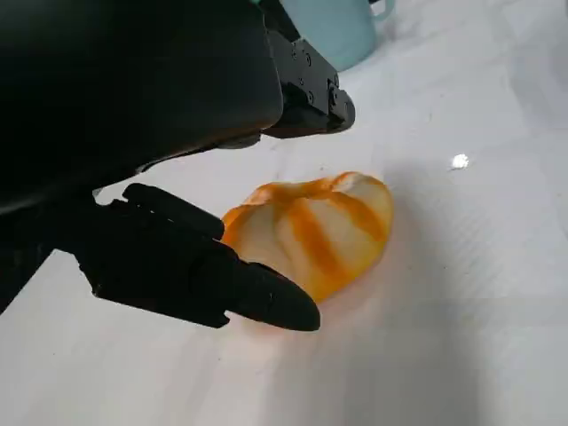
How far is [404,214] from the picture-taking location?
19.8cm

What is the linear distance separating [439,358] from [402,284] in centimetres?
3.9

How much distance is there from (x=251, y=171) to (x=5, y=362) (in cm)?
32.2

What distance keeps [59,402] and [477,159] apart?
13.04 inches

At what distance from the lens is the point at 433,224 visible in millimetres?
181

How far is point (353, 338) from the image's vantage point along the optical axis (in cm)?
16.2

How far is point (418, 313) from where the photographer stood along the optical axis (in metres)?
0.153

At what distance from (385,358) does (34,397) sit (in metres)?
0.296

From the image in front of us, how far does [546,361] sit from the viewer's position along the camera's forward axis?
4.62 inches

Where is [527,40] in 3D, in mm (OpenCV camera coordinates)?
(168, -123, 243)

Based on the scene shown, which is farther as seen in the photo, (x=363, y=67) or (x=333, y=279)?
(x=363, y=67)

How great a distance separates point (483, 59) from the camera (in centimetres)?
25.7

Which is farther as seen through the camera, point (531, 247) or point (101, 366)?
point (101, 366)

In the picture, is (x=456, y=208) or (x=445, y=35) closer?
(x=456, y=208)

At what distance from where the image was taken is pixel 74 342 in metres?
0.306

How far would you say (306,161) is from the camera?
0.295 metres

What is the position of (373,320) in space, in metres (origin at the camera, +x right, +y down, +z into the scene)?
(0.039, 0.050, 0.163)
